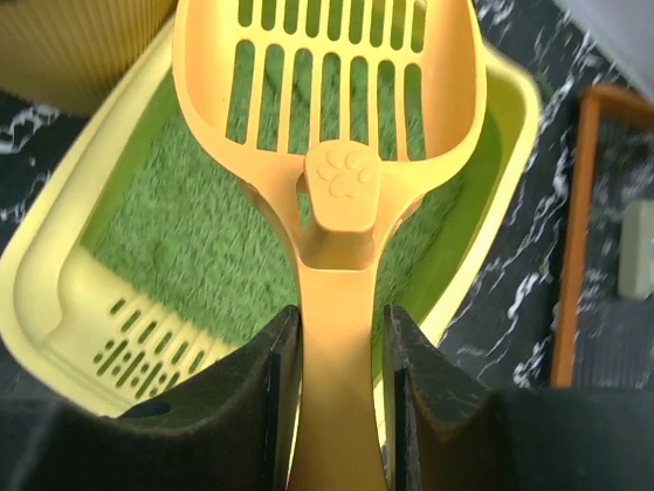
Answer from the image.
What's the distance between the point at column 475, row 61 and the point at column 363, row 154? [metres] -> 0.077 m
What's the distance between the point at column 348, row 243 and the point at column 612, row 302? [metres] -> 0.505 m
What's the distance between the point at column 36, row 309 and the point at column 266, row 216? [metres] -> 0.223 m
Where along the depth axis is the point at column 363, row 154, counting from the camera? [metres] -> 0.129 m
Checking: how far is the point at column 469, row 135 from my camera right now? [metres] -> 0.160 m
